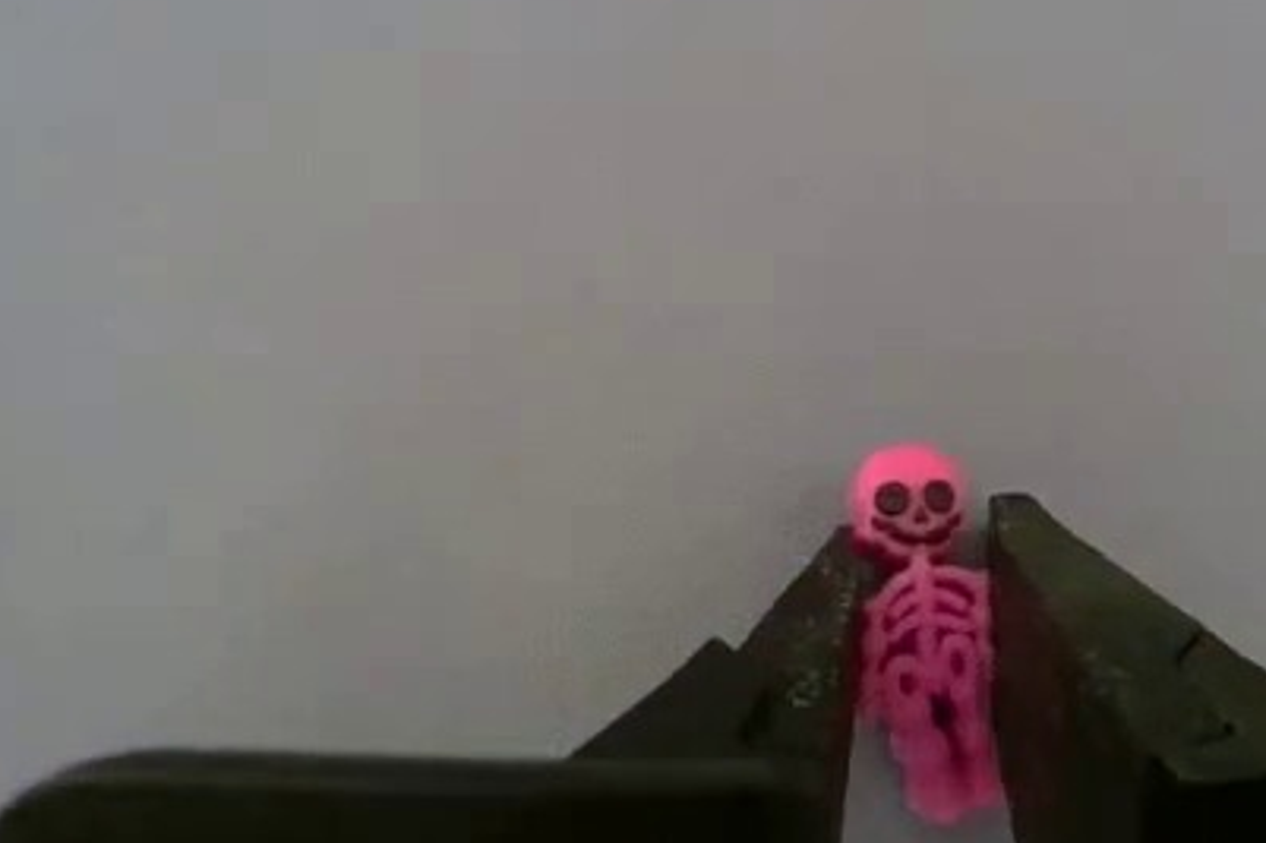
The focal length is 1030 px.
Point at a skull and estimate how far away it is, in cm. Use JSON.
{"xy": [910, 490], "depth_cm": 10.2}
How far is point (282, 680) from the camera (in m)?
0.10
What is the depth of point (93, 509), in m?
0.10
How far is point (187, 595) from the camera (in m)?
0.10
